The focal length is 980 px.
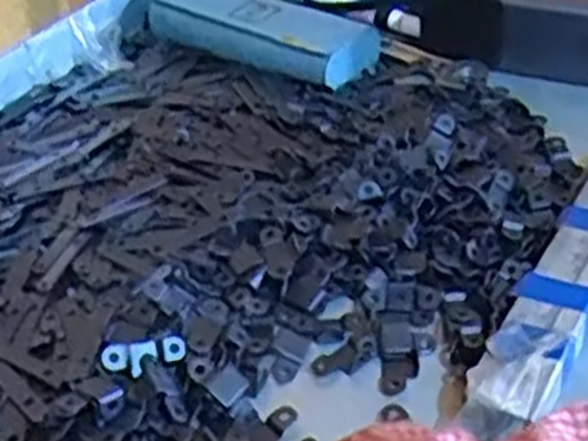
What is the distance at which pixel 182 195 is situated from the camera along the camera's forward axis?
51.2cm

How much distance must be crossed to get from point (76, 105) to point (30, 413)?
10.15 inches

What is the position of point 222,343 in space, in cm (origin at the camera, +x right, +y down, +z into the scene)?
(-3.1, 5.3, 42.0)

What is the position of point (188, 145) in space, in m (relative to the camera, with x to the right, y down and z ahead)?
(-0.058, -0.042, 0.546)

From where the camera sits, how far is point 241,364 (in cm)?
41.7

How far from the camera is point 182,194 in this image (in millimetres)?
513

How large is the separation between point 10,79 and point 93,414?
0.925 feet

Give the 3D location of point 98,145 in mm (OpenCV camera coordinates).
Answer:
(-110, -43, 554)

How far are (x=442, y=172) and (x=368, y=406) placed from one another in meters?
0.150

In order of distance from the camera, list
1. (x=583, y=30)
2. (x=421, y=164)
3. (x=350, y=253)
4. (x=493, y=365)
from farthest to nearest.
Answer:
1. (x=583, y=30)
2. (x=421, y=164)
3. (x=350, y=253)
4. (x=493, y=365)

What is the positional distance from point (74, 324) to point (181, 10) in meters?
0.299

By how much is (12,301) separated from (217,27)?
27.1 centimetres

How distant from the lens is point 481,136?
1.771ft

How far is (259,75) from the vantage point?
2.015 feet

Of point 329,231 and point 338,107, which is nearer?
point 329,231

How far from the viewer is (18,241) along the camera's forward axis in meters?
0.482

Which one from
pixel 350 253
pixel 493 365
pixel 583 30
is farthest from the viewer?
pixel 583 30

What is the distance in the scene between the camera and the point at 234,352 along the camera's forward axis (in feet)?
1.372

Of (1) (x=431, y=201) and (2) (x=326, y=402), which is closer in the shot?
(2) (x=326, y=402)

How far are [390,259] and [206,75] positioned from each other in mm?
229

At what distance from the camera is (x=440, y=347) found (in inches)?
16.55

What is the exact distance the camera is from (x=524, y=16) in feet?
1.926

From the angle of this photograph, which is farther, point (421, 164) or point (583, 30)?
point (583, 30)
